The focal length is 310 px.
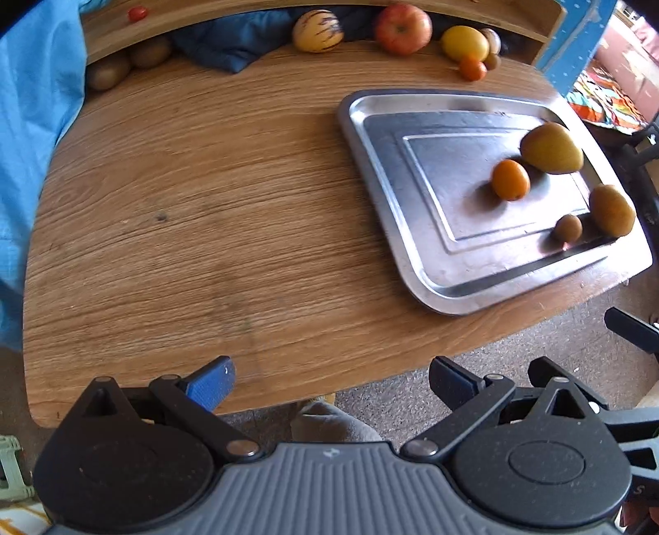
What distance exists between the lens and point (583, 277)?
21.2cm

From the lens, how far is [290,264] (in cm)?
19.7

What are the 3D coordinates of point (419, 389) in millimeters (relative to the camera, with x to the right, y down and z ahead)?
(265, 317, 863)

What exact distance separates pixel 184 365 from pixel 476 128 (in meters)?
0.32

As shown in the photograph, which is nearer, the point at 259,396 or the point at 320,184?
the point at 259,396

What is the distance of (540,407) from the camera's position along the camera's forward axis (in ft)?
0.22

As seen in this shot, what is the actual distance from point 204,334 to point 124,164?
17.7 cm

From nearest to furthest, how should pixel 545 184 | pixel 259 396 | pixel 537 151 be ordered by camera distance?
pixel 259 396 → pixel 537 151 → pixel 545 184

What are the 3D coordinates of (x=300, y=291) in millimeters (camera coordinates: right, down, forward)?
(-20, 4, 192)

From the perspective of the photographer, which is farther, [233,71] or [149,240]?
[233,71]

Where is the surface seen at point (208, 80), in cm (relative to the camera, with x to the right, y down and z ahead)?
(-12.9, -21.3, 24.6)

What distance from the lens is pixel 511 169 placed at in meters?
0.20

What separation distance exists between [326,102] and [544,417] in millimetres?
280

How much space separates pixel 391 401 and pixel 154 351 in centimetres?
79.4

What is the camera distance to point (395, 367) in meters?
0.18

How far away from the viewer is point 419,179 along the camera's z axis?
0.22 m

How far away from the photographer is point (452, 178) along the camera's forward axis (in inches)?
8.96

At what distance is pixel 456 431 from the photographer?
0.07 m

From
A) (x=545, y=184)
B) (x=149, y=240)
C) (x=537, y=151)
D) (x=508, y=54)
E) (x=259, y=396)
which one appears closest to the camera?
(x=259, y=396)

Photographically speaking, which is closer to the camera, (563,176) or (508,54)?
(563,176)

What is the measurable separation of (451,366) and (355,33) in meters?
0.38

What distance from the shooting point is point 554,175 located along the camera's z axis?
0.24 metres
